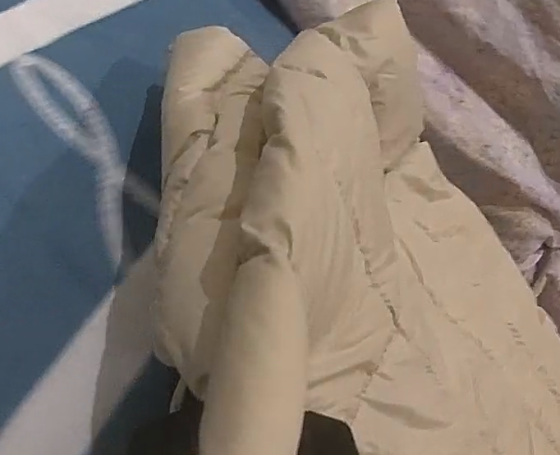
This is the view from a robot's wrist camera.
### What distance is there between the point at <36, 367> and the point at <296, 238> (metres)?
0.109 m or so.

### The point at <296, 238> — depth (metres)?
Depth: 0.107 m.

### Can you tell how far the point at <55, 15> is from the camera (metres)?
The camera is 0.221 m from the point at <55, 15>.

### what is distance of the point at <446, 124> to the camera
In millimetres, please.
Roughly 390 mm.

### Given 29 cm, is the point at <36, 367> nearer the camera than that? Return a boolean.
True

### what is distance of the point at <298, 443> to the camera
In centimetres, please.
Looks like 8.4 cm.

